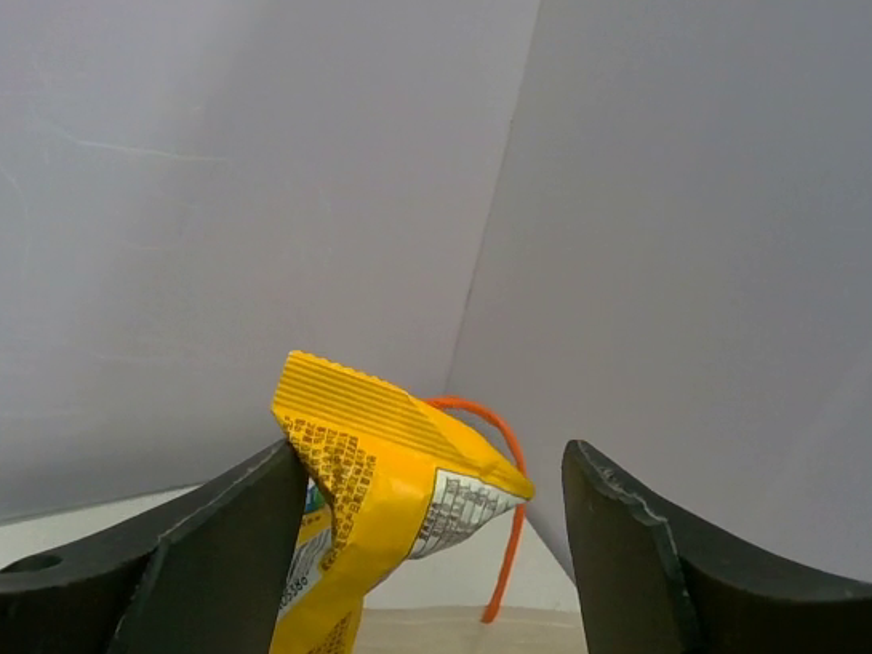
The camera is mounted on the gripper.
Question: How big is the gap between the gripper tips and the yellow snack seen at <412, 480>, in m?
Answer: around 0.011 m

